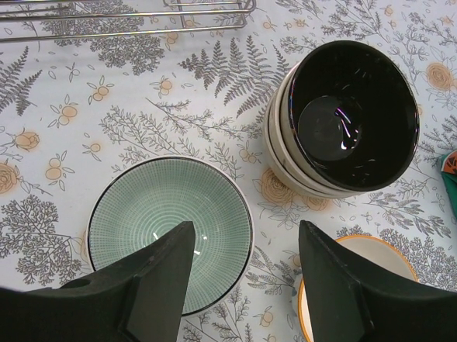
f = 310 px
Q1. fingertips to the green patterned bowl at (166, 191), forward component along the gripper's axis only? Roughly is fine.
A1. 3 inches

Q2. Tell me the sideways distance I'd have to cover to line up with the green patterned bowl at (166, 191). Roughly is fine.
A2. left 3 inches

